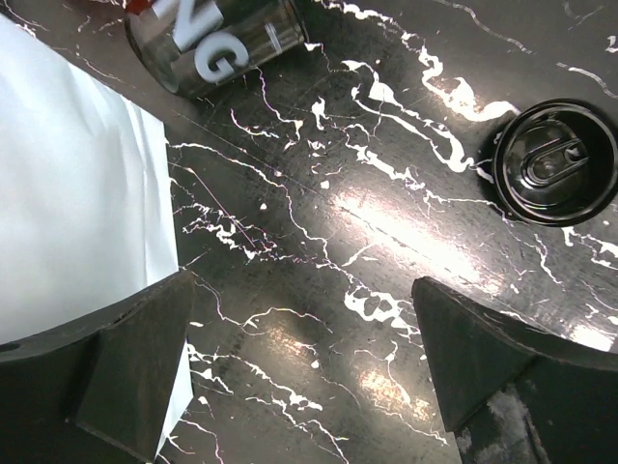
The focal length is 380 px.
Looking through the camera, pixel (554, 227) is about 26.8cm away.
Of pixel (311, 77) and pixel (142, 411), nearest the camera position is pixel (142, 411).
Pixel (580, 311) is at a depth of 29.0cm.
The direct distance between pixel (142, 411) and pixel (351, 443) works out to 23.4cm.
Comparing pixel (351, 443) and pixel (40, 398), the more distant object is pixel (351, 443).
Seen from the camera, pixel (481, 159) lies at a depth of 28.3cm.
